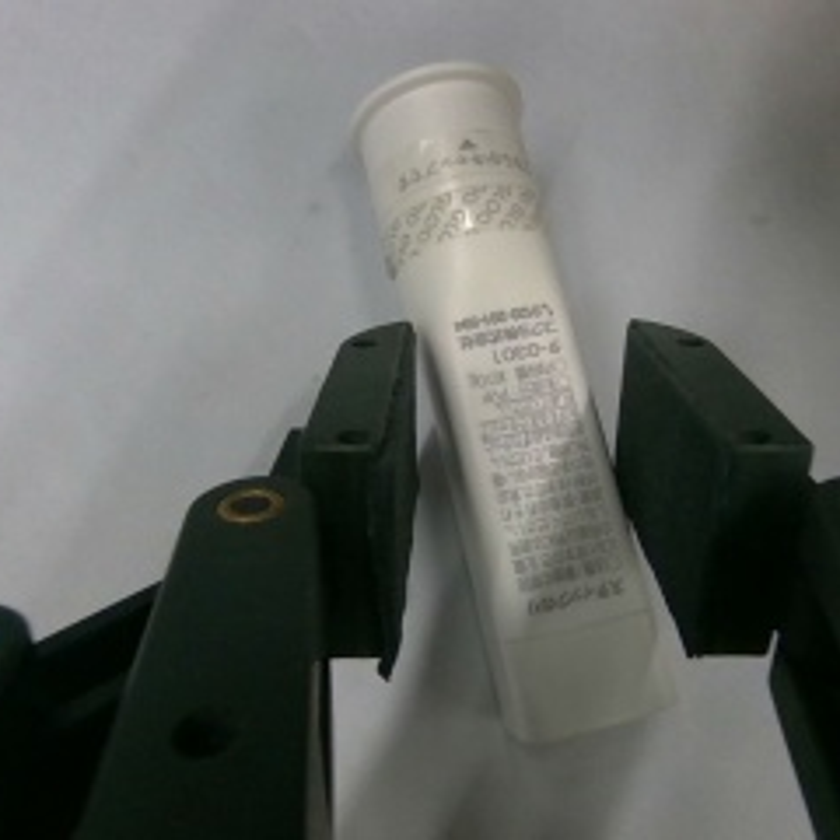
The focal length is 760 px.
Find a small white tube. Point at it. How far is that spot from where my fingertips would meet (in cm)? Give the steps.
Where the fingertips would meet: at (534, 463), depth ≈ 11.2 cm
Small white tube: at (582, 673), depth ≈ 8.7 cm
Forward = object depth − fingertip depth = 8.7 − 11.2 = -2.5 cm
Right of the fingertips ≈ 0.3 cm
Down from the fingertips ≈ 2.3 cm
Distance = √(forward² + right² + down²) = √((-2.5)² + 0.3² + 2.3²) = 3.4 cm
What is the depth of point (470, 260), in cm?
9.7
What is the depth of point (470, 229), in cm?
9.7
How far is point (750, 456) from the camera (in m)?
0.070
